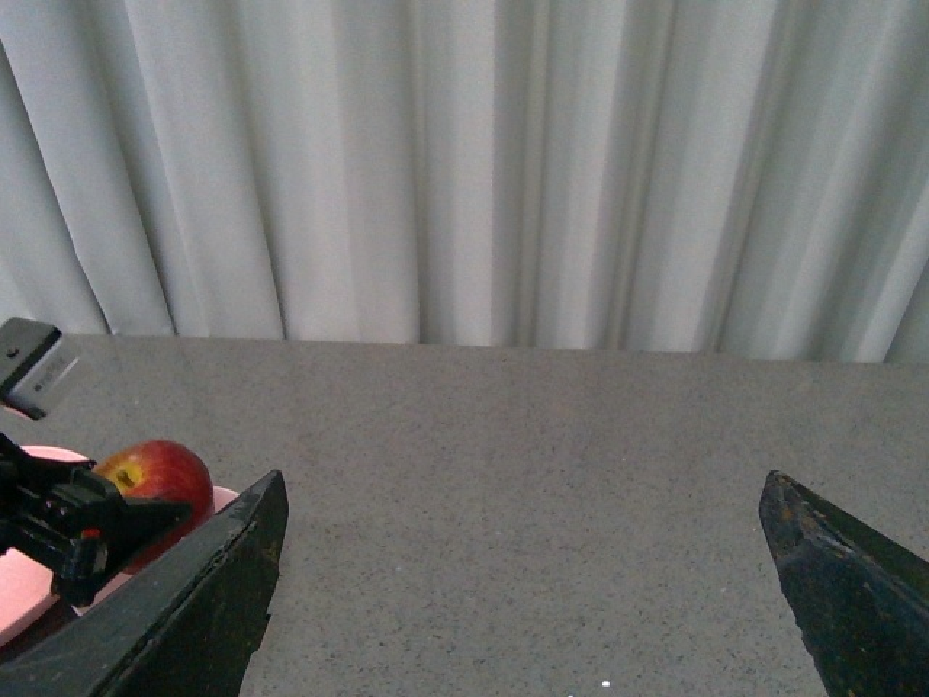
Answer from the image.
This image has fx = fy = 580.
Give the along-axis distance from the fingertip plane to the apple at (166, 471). ~21 cm.
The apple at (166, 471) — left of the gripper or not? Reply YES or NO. YES.
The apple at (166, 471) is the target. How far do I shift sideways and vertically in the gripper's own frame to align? Left: 21 cm, down: 19 cm.
